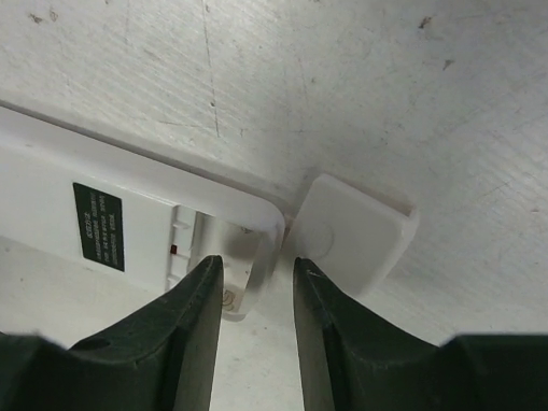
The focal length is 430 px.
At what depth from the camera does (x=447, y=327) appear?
0.16m

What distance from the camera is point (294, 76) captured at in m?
0.11

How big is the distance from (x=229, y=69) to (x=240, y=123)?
0.053ft

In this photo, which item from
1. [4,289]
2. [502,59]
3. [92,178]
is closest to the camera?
[502,59]

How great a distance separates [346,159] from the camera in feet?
0.41

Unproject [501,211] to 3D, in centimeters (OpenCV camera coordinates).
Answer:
(6.6, 0.2, 12.4)

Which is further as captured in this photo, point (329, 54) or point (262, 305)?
point (262, 305)

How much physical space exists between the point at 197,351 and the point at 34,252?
0.14m

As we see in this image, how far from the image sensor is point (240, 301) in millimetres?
157

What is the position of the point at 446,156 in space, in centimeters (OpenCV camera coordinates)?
(4.7, -1.3, 11.8)

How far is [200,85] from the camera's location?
0.401ft

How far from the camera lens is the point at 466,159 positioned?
0.12m

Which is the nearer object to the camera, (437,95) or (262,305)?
(437,95)

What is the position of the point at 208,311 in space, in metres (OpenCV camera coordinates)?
(-0.017, 0.027, 0.109)

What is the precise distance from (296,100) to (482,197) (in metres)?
0.06

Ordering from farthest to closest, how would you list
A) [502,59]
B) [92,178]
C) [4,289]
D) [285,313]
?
[4,289] > [285,313] > [92,178] > [502,59]

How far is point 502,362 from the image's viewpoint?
0.107 feet

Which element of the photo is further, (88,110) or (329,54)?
(88,110)

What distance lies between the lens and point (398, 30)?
10.1 centimetres

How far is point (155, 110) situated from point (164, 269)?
0.181 feet

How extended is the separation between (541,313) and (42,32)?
183 mm

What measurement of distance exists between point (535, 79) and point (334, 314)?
0.239ft

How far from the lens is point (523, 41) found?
0.317ft
